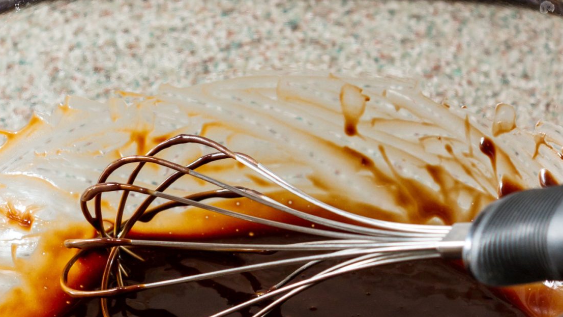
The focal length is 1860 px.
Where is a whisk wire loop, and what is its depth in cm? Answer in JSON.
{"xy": [308, 251], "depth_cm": 44.6}
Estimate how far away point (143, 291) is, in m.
0.44
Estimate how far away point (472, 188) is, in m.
0.47
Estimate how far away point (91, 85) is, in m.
0.51
